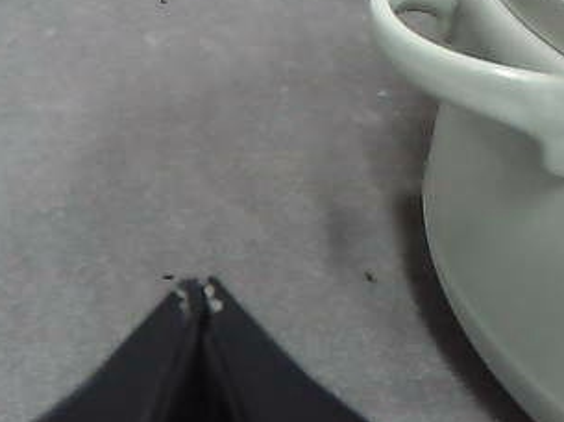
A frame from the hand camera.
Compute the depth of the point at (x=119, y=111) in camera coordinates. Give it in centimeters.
Roughly 40.0 centimeters

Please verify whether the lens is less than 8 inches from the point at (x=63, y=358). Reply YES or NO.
NO

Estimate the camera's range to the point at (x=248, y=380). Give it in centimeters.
Roughly 9.8 centimeters

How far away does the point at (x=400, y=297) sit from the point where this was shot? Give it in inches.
Roughly 12.2 inches

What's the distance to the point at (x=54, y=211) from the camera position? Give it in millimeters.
Roughly 338 millimeters

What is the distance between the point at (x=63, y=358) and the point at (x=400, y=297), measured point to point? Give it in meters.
Roughly 0.120 meters

